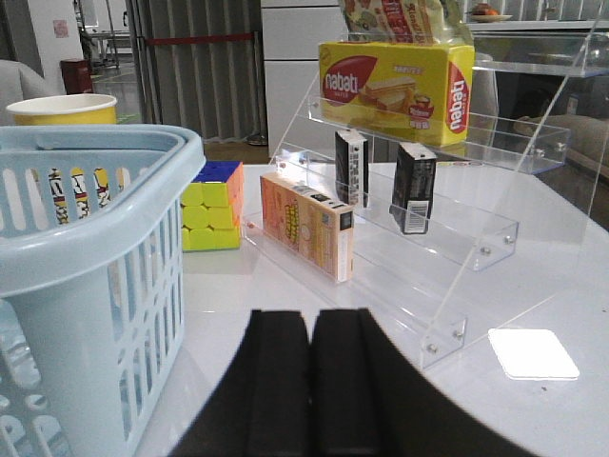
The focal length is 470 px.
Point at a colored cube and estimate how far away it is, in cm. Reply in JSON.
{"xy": [212, 199], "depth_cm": 55.2}
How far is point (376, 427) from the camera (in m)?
0.078
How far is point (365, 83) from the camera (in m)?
0.516
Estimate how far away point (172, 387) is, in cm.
36.9
